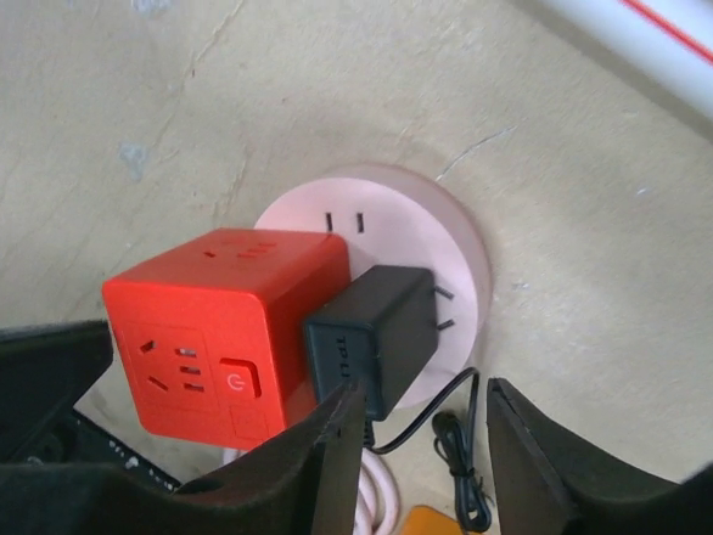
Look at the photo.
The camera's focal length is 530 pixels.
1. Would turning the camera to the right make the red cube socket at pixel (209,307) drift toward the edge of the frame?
yes
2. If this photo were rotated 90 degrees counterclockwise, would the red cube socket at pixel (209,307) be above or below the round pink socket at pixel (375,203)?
below
